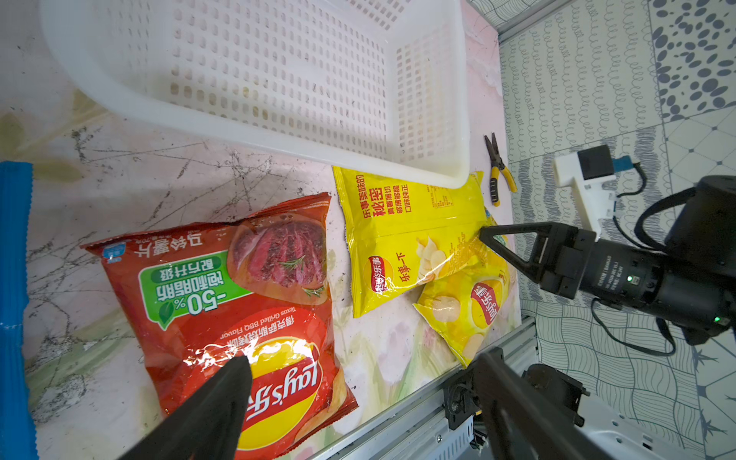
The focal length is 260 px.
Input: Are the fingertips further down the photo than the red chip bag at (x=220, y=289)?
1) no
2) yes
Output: 2
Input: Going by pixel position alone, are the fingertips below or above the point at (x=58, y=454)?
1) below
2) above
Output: 2
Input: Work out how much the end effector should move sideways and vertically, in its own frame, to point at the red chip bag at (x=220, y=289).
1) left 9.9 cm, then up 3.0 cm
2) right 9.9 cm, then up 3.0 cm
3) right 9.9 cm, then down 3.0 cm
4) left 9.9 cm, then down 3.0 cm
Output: 4
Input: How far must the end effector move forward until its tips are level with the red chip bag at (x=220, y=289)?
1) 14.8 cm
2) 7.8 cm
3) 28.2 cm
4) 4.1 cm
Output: 2
